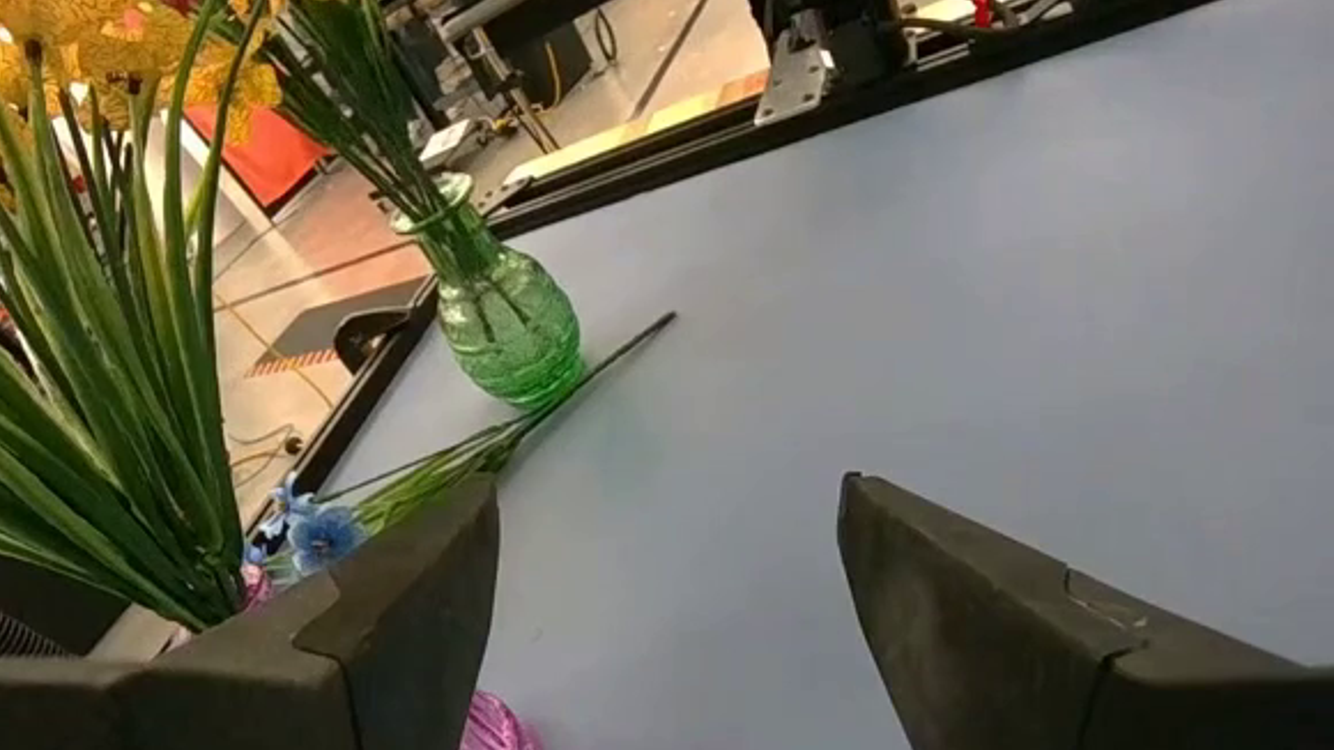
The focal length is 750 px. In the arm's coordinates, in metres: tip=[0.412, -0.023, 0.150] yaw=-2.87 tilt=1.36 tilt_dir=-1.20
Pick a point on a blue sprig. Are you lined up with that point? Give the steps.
Blue sprig: at (334, 525)
Spot straight below the gripper: below the picture
Gap right in the picture ≈ -0.201 m
Gap up in the picture ≈ 0.173 m
Picture right, in the arm's axes = (cos(yaw), sin(yaw)) = (cos(-2.87), sin(-2.87)) = (-0.963, -0.268)
Picture up, in the arm's axes = (-sin(yaw), cos(yaw)) = (0.268, -0.963)
Move = gap right × picture right + gap up × picture up = -0.201 × (-0.963, -0.268) + 0.173 × (0.268, -0.963) = (0.240, -0.113) m
Target = tip + move = (0.412, -0.023) + (0.240, -0.113) = (0.652, -0.136) m
Length of the move = √(0.240² + (-0.113)²) = 0.265 m
Lined up (within 0.02 m)? 0.265 ≥ 0.02, so no
